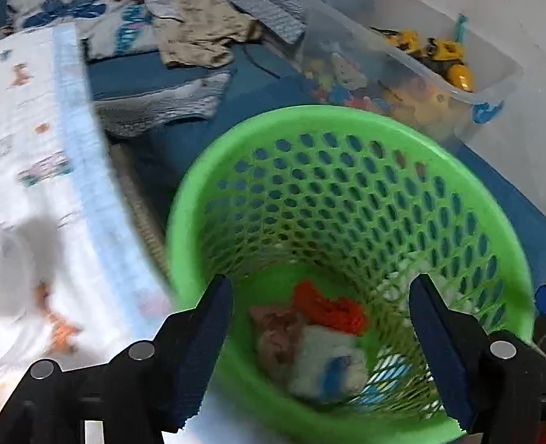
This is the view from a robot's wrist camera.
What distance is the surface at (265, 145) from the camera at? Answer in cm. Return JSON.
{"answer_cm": 28.7}

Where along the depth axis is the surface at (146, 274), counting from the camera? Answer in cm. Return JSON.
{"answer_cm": 20.5}

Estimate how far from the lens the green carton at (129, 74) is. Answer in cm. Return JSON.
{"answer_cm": null}

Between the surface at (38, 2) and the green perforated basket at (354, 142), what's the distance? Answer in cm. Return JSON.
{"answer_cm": 99.4}

